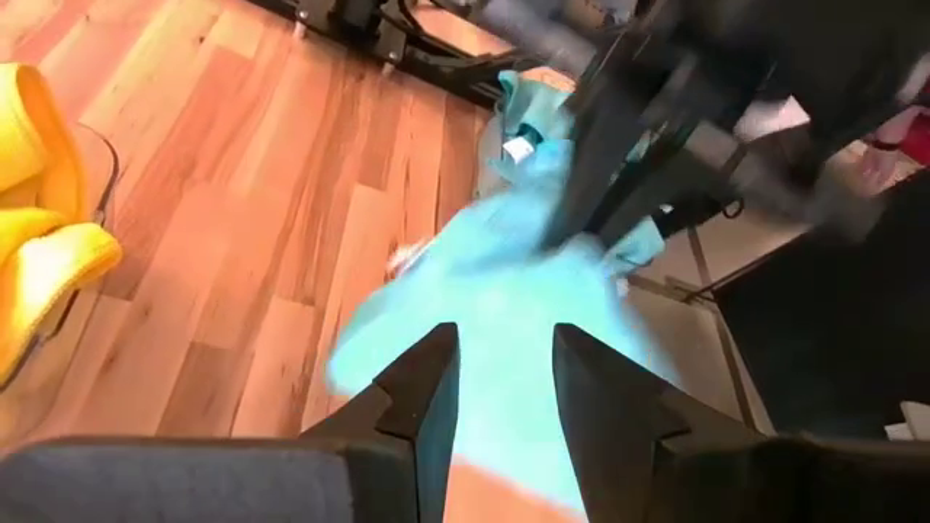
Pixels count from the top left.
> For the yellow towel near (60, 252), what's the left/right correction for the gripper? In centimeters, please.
Left: 19.5 centimeters.
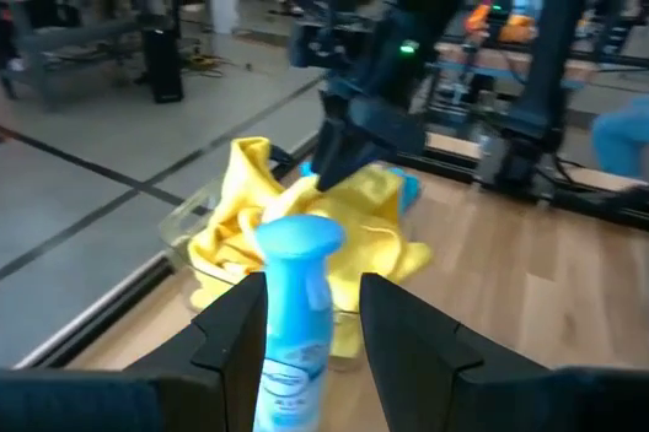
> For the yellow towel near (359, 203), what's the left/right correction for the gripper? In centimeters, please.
Right: 6.1 centimeters.
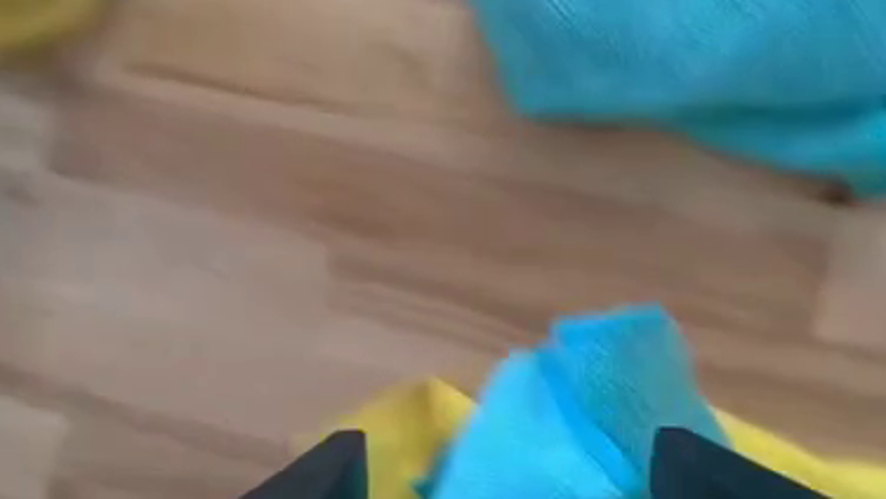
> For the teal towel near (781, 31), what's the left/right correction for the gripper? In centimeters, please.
Right: 9.2 centimeters.
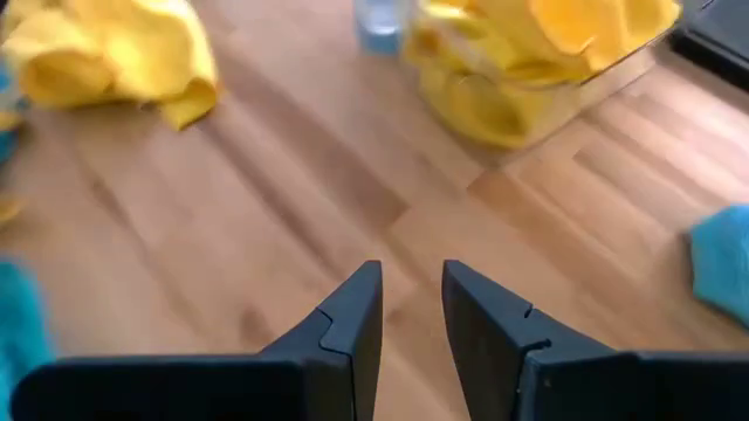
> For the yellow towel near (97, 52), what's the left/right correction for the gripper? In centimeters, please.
Left: 26.3 centimeters.
